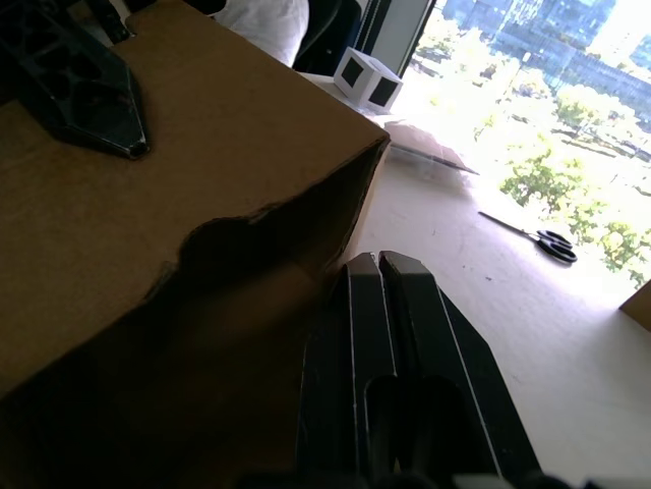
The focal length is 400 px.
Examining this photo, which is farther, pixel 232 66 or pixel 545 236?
pixel 545 236

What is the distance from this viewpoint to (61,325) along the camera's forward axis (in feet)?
0.231

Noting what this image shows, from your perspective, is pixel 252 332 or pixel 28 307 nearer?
pixel 28 307

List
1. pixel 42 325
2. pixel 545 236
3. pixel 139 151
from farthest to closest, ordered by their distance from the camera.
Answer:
pixel 545 236 > pixel 139 151 > pixel 42 325

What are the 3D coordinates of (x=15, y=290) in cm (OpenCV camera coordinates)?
(-5.9, 0.9, 7.4)

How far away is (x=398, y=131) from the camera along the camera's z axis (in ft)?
1.548

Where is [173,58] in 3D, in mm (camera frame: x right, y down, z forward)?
(-48, -57, 123)

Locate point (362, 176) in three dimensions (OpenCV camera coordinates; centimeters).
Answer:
(0.9, -1.7, 10.3)

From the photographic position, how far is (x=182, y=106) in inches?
4.34

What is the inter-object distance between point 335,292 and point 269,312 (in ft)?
0.153

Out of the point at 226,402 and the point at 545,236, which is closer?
the point at 226,402

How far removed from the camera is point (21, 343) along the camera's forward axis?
69 mm

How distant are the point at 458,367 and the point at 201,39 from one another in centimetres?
12.3

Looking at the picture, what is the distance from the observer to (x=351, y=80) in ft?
1.821

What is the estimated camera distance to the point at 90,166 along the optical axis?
3.74 inches

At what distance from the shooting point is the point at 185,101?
111 millimetres

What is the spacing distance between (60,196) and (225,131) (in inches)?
1.61

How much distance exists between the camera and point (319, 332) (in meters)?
0.068

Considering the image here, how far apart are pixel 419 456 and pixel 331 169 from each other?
0.205 feet

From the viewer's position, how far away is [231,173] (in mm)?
94

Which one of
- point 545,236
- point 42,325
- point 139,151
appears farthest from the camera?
point 545,236
